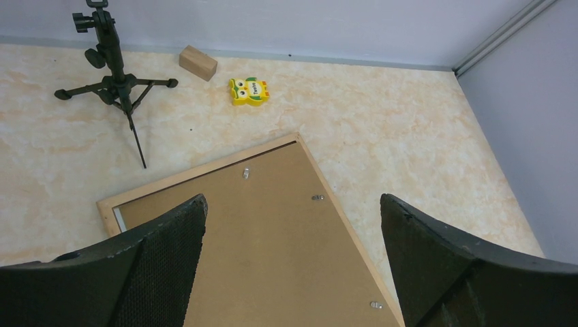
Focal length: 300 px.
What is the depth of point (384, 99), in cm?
69.5
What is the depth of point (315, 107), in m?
0.612
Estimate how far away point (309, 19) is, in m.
0.582
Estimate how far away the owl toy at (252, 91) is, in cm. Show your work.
Real span ~ 6.8 cm
Opposite edges: (231, 93), (267, 90)
Apparent span = sqrt((267 - 231)**2 + (93 - 90)**2) = 36 px
Distance from the camera = focal length * real span / apparent span = 300 * 6.8 / 36 = 56.7 cm
